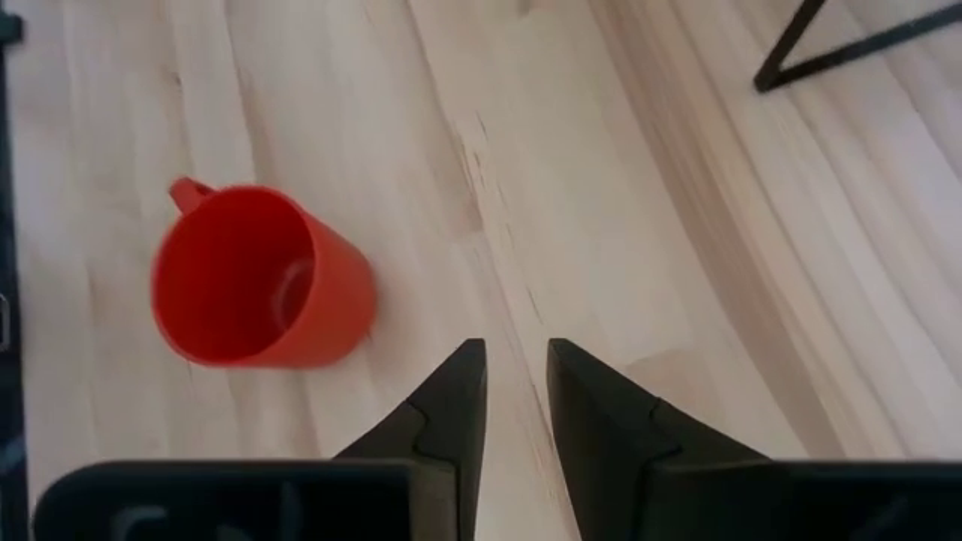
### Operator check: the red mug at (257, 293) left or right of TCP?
left

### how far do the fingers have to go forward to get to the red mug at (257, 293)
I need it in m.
approx. 0.173 m

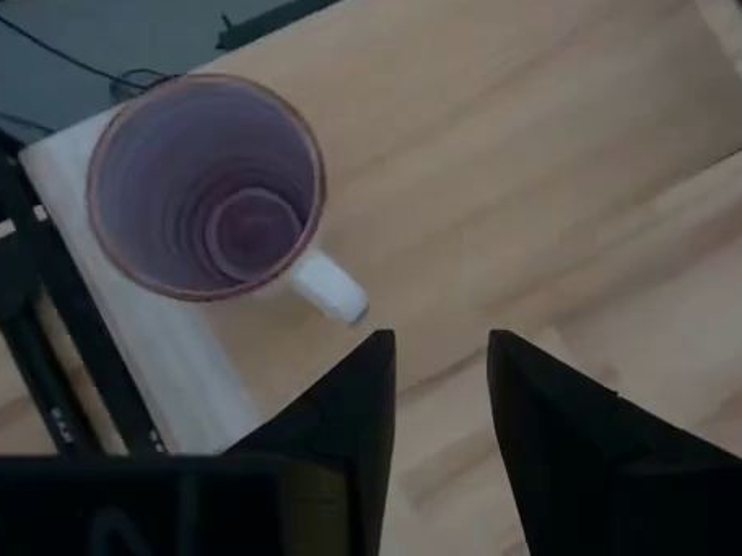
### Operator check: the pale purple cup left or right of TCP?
left

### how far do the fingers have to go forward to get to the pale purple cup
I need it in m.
approx. 0.149 m

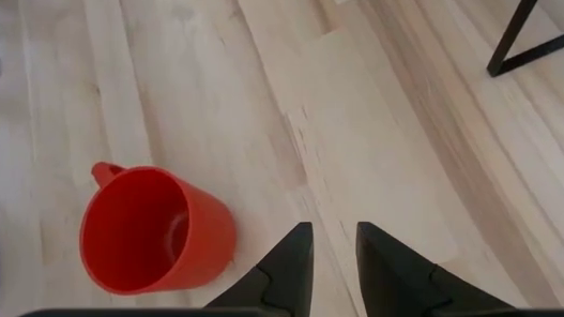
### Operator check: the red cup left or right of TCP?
left

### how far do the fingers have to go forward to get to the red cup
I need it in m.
approx. 0.169 m

